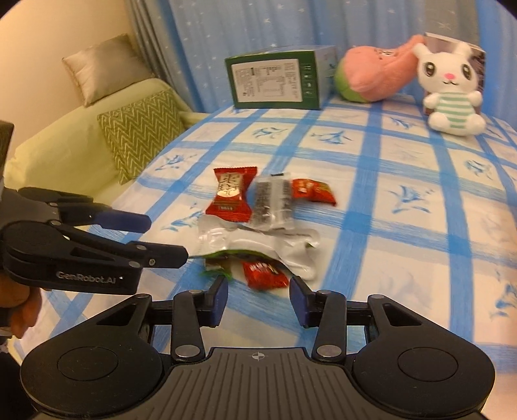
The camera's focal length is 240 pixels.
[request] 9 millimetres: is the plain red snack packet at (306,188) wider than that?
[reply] yes
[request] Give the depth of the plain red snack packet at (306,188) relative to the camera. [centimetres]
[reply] 25.1 centimetres
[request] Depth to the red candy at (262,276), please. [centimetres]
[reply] 18.9 centimetres
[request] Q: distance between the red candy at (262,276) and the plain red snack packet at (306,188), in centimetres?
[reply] 11.1 centimetres
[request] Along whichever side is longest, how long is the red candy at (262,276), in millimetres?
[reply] 33 millimetres
